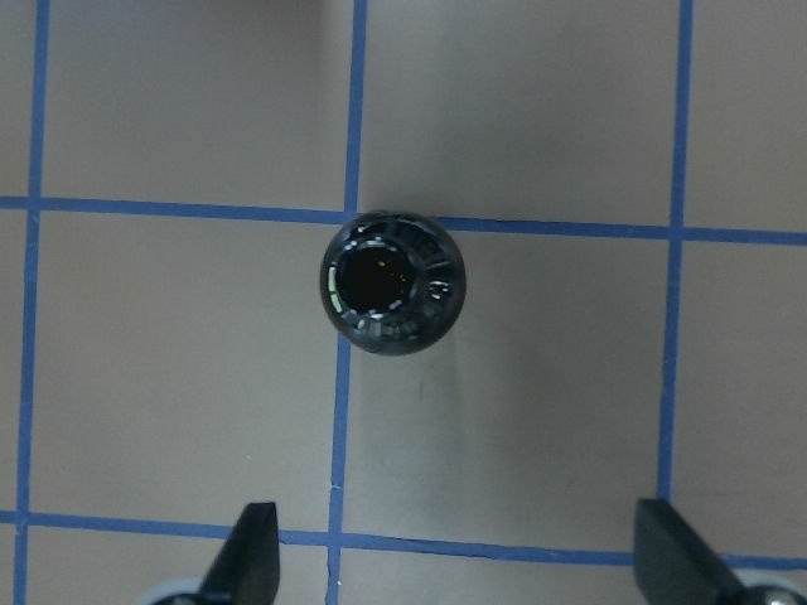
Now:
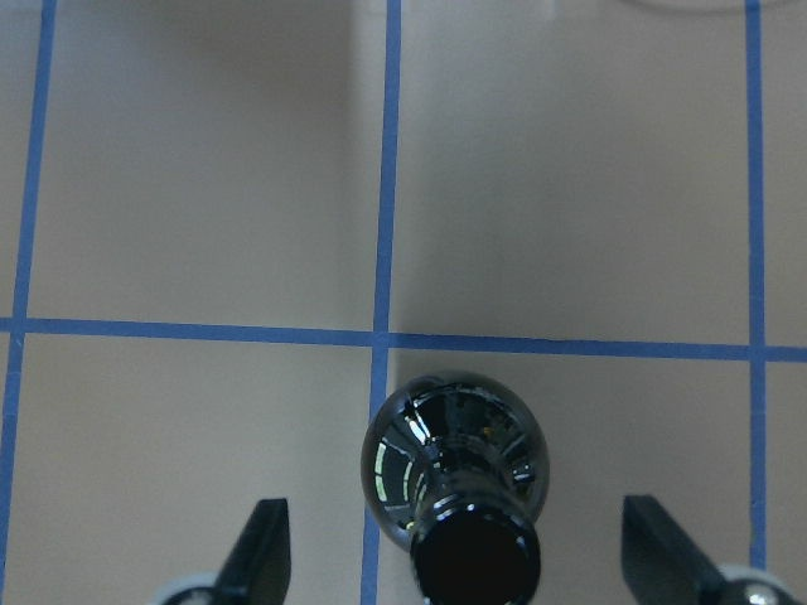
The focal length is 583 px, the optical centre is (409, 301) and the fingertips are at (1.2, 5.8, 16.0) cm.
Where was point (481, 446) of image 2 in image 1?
[407, 253]
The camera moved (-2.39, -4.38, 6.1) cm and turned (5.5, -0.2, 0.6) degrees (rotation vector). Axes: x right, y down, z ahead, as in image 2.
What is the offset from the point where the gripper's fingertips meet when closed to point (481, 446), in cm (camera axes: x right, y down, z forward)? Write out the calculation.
Same point in image 1: (407, 253)
Lens distortion: small
With the camera's turn undone = (407, 253) rotated by (-5.5, 0.2, -0.6) degrees = (409, 309)
Parallax in y = 309 − 446 = -137 px
Pixels from centre = 309 − 301 = 8 px
Depth = (focal length × move down − pixels from centre × move ahead) ÷ parallax = (583 × (-4.38) − 8 × 6.1) ÷ (-137) = (-2553.54 − 48.8) ÷ (-137) = -2602.34 ÷ (-137) = 19.0 cm
Right of the camera = (x − centre x) × depth ÷ focal length = (481 − 409) × 19.0 ÷ 583 = 2.3 cm
Down from the camera = (y − centre y) × depth ÷ focal length = (446 − 301) × 19.0 ÷ 583 = 4.7 cm
Offset = (right, down, depth) − fingertips = (2.3, 4.7, 19.0) − (1.2, 5.8, 16.0) = (1.1, -1.1, 3.0) cm
If I closed now, would that point be between the fingertips? no
